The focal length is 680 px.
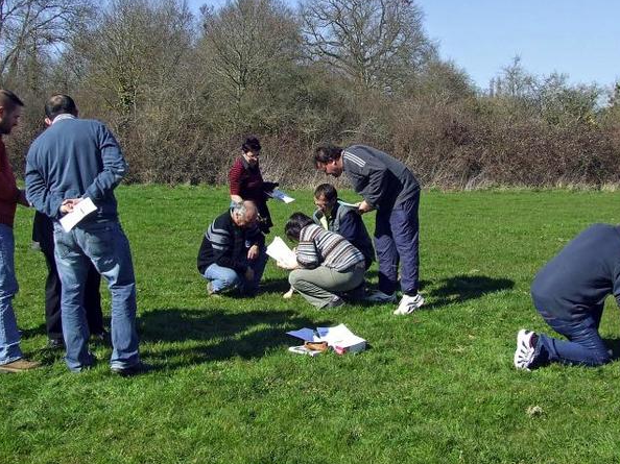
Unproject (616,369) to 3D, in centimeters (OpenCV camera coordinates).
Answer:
(248, 112, 548)

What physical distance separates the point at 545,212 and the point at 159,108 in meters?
14.2

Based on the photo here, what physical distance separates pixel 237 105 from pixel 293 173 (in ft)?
18.3

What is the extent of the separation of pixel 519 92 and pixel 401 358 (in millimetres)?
29139

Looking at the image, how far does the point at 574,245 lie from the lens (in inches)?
223

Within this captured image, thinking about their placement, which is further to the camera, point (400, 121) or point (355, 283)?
point (400, 121)

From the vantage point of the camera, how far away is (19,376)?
532 centimetres

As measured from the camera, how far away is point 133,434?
14.2ft

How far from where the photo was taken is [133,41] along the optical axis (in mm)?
27360

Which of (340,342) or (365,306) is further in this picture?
(365,306)

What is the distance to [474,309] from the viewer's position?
7.41 meters

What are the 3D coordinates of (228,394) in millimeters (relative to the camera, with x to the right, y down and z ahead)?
(-585, 1164, 4956)

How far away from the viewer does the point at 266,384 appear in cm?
518

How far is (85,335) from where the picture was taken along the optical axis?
537 centimetres

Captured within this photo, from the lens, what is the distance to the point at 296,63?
98.6 ft

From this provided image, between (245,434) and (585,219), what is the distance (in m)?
13.5

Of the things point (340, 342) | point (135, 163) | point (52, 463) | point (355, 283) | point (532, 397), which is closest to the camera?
point (52, 463)

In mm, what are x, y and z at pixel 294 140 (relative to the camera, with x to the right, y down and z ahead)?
(-591, -3608, 26816)

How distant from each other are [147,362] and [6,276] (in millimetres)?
1261

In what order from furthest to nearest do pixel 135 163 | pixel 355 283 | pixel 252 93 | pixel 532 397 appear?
pixel 252 93 → pixel 135 163 → pixel 355 283 → pixel 532 397

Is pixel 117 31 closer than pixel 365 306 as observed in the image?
No

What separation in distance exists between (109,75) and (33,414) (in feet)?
80.0

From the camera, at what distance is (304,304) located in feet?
24.8
